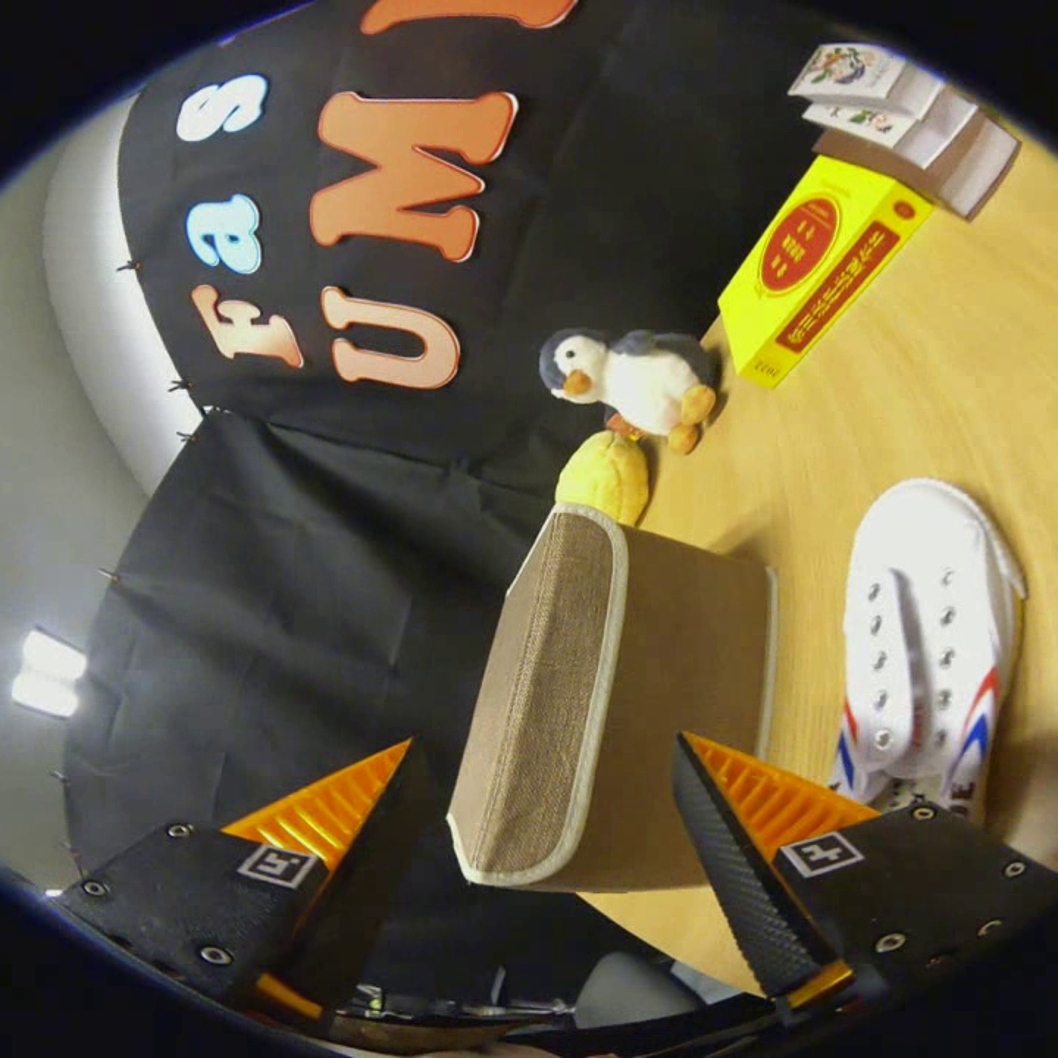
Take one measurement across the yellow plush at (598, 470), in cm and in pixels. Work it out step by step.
Actual span ≈ 11.2 cm
Edge pixels: (569, 460), (648, 488)
Span in pixels = √((648 - 569)² + (488 - 460)²) = 84 px
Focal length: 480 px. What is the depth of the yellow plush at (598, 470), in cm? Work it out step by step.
Depth = focal length · actual span / span in pixels = 480 · 11.2 / 84 = 64.0 cm
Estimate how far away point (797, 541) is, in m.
0.297
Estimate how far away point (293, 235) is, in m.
0.576
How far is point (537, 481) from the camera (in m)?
1.181
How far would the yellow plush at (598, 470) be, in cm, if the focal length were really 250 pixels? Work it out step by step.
Depth = focal length · actual span / span in pixels = 250 · 11.2 / 84 = 33.3 cm
